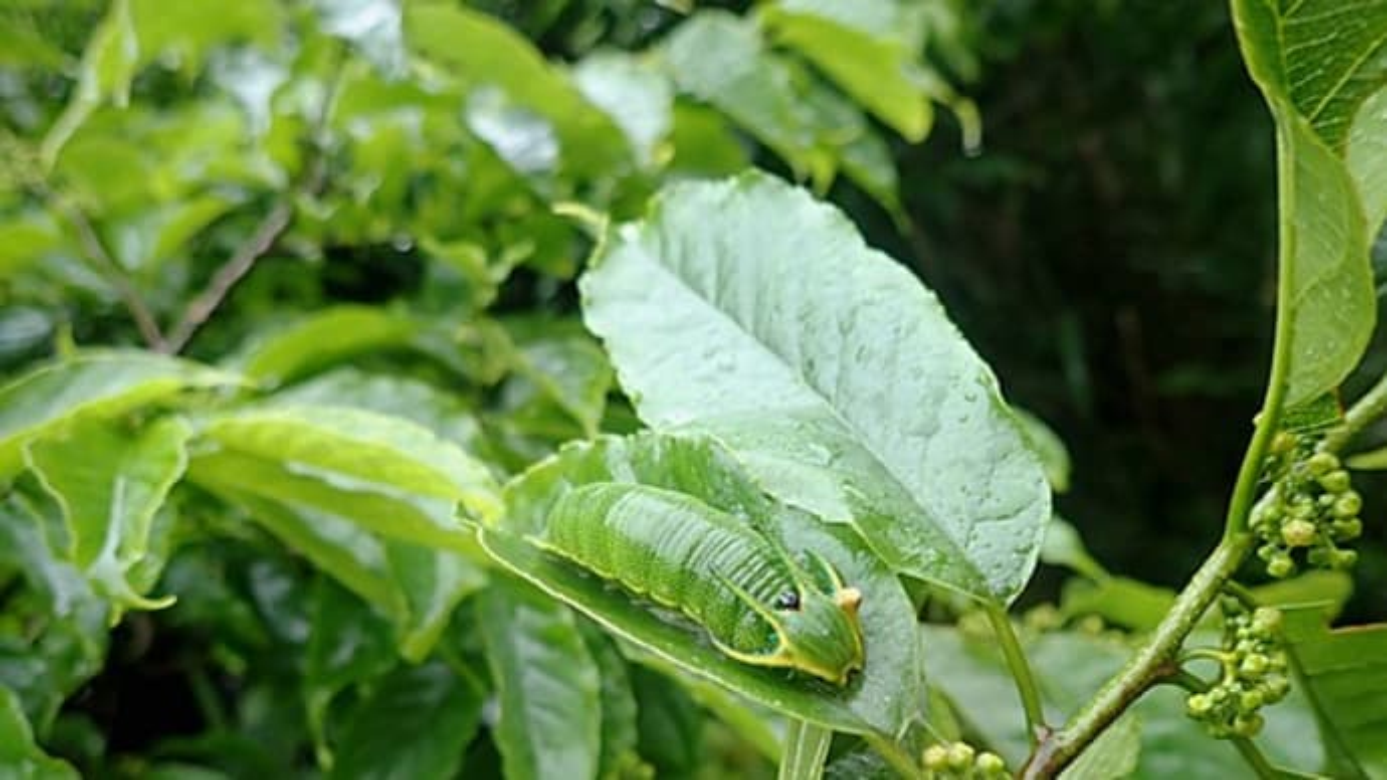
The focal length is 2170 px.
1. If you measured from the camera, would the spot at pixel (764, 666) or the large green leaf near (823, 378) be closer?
spot at pixel (764, 666)
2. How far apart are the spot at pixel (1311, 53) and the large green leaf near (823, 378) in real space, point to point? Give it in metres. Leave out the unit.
0.079
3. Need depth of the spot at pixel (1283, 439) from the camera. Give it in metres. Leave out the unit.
0.248
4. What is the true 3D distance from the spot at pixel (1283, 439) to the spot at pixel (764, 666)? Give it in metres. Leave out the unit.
0.065
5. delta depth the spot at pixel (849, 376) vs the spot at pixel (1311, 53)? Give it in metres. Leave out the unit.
0.048
